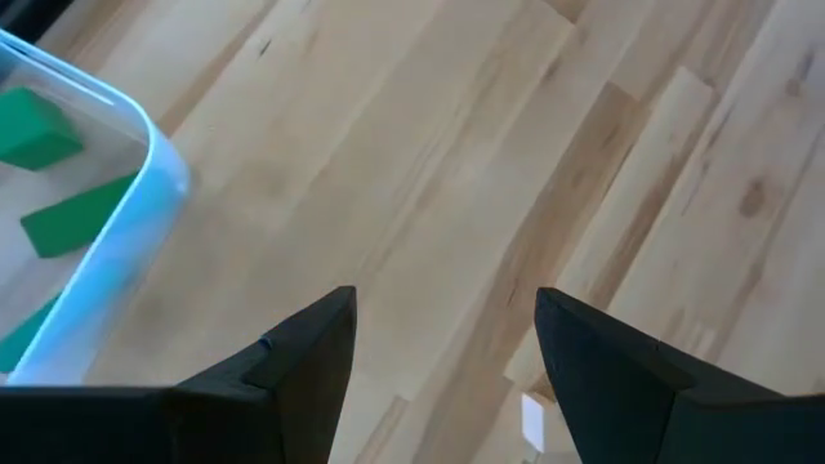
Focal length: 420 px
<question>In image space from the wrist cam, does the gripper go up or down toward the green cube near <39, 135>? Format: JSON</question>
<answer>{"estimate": "up"}</answer>
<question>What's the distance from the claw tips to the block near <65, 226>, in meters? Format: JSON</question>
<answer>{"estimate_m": 0.247}</answer>
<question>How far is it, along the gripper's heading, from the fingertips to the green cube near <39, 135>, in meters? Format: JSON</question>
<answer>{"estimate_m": 0.130}</answer>
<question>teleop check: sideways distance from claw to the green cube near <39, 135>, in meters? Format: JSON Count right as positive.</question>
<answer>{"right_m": -0.213}</answer>
